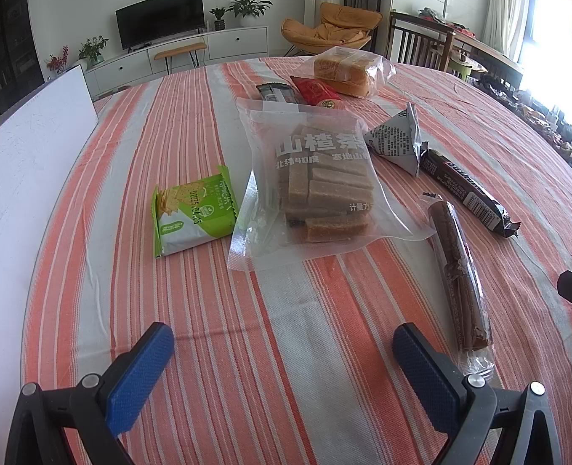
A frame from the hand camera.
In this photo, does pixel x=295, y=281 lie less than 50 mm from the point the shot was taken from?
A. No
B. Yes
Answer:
A
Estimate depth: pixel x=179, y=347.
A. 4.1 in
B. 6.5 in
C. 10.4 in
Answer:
A
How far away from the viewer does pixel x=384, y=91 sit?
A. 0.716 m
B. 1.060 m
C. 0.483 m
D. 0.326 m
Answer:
D
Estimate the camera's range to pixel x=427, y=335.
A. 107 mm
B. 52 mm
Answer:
A
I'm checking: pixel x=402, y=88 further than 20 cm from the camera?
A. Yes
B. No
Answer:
A
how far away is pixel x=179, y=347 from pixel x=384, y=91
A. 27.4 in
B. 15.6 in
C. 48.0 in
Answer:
B
